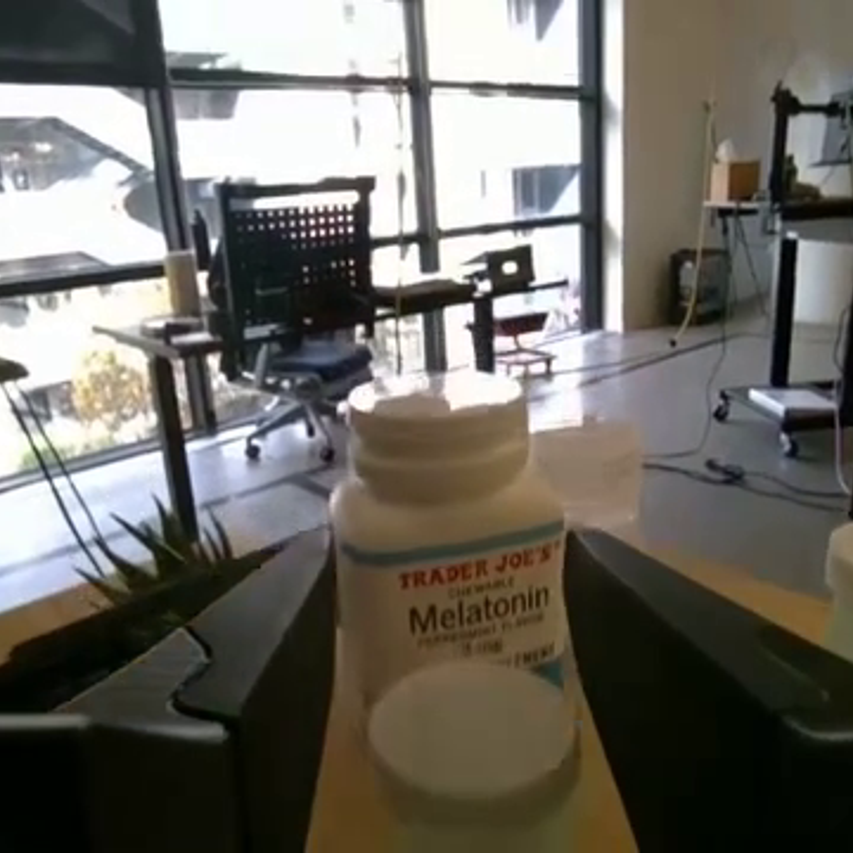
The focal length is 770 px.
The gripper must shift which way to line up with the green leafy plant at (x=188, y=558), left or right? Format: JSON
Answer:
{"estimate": "left"}
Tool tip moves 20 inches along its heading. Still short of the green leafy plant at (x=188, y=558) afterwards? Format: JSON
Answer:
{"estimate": false}
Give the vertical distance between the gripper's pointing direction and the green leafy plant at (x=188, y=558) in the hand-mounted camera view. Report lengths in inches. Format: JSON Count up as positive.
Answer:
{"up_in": -5.9}
